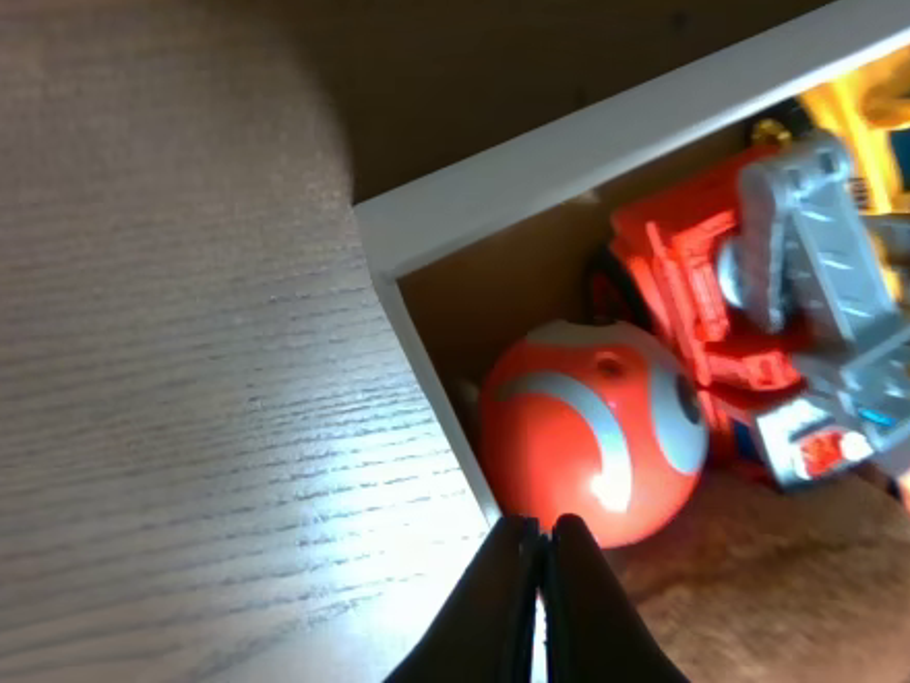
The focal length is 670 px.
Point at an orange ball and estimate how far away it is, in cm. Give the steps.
Location: (594, 423)
Edges: (482, 390), (701, 465)
Span in pixels = sqrt((701 - 482)^2 + (465 - 390)^2) = 231 px
Physical span ≈ 5.5 cm
Distance from the camera = focal length * physical span / span in pixels = 670 * 5.5 / 231 = 16.0 cm
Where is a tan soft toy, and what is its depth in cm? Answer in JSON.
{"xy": [797, 588], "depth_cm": 15.6}
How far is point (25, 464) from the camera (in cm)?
17.9
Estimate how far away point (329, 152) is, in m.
0.183
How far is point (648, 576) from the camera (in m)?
0.161
